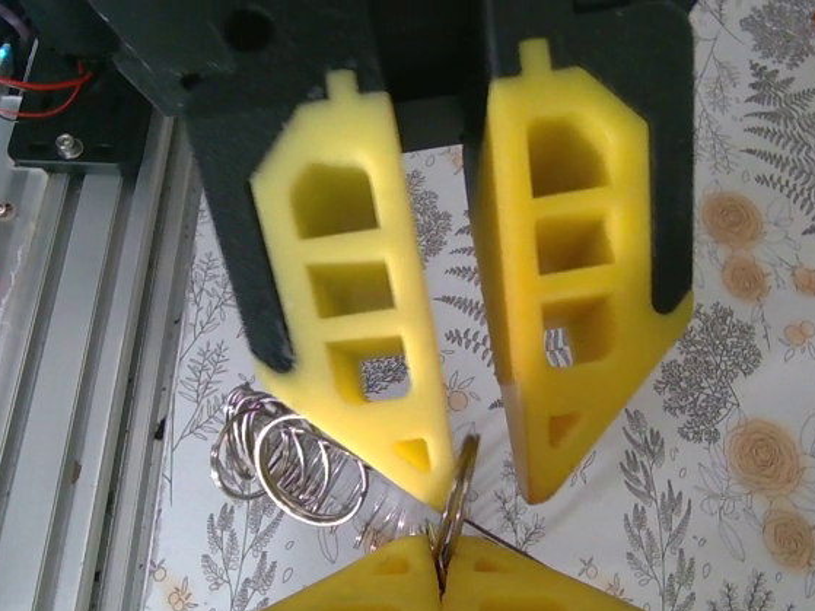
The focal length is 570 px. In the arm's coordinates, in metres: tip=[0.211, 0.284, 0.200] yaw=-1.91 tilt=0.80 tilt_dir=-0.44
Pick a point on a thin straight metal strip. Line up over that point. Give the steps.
Thin straight metal strip: pixel (28, 550)
Spot straight below the gripper: (395, 566)
Gap right in the picture ≈ -0.168 m
Gap up in the picture ≈ 0.008 m
Picture right, in the arm's axes = (cos(yaw), sin(yaw)) = (cos(-1.91), sin(-1.91)) = (-0.333, -0.943)
Picture up, in the arm's axes = (-sin(yaw), cos(yaw)) = (0.943, -0.333)
Move = gap right × picture right + gap up × picture up = -0.168 × (-0.333, -0.943) + 0.008 × (0.943, -0.333) = (0.063, 0.156) m
Target = tip + move = (0.211, 0.284) + (0.063, 0.156) = (0.274, 0.440) m
Distance to move = √(0.063² + 0.156²) = 0.168 m
Lined up to begin with (within 0.02 m)? 0.168 ≥ 0.02, so no
